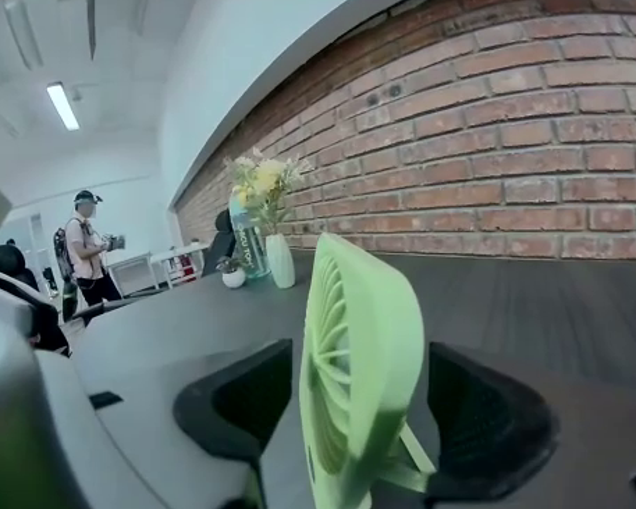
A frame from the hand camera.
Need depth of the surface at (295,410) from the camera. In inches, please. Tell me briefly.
Approximately 7.2 in.
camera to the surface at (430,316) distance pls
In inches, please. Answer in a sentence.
It's about 10.6 in away.
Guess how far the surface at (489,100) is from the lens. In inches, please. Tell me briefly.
Estimated at 11.3 in.
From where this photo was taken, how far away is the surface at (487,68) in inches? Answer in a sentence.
Its depth is about 10.2 in.
